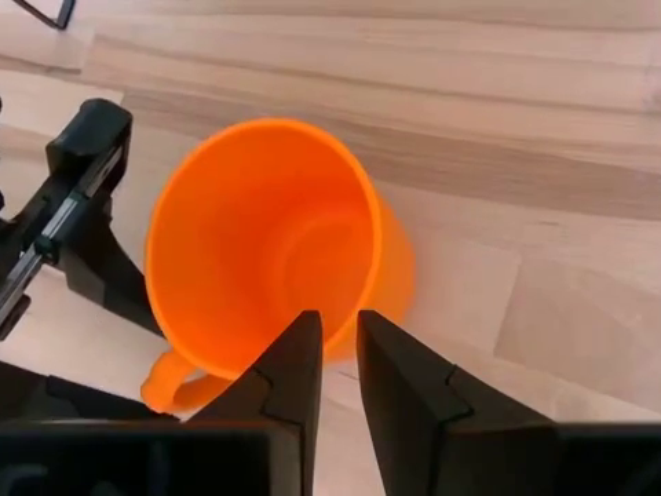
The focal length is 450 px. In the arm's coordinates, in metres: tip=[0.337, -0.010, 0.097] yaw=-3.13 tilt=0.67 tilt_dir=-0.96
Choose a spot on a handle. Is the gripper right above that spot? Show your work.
Handle: at (172, 394)
Spot straight below the gripper: (422, 330)
Offset right in the picture ≈ -0.079 m
Offset up in the picture ≈ -0.024 m
Picture right, in the arm's axes = (cos(yaw), sin(yaw)) = (cos(-3.13), sin(-3.13)) = (-1.000, -0.012)
Picture up, in the arm's axes = (-sin(yaw), cos(yaw)) = (0.012, -1.000)
Move = offset right × picture right + offset up × picture up = -0.079 × (-1.000, -0.012) + (-0.024) × (0.012, -1.000) = (0.079, 0.025) m
Goal = tip + move = (0.337, -0.010) + (0.079, 0.025) = (0.416, 0.015) m
Length of the move = √(0.079² + 0.025²) = 0.083 m
Lined up (within 0.02 m)? 0.083 ≥ 0.02, so no
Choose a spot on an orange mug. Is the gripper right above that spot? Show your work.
Orange mug: at (276, 239)
Spot straight below the gripper: (422, 330)
Offset right in the picture ≈ -0.066 m
Offset up in the picture ≈ 0.045 m
Picture right, in the arm's axes = (cos(yaw), sin(yaw)) = (cos(-3.13), sin(-3.13)) = (-1.000, -0.012)
Picture up, in the arm's axes = (-sin(yaw), cos(yaw)) = (0.012, -1.000)
Move = offset right × picture right + offset up × picture up = -0.066 × (-1.000, -0.012) + 0.045 × (0.012, -1.000) = (0.067, -0.044) m
Goal = tip + move = (0.337, -0.010) + (0.067, -0.044) = (0.404, -0.054) m
Length of the move = √(0.067² + (-0.044)²) = 0.080 m
Lined up (within 0.02 m)? 0.080 ≥ 0.02, so no
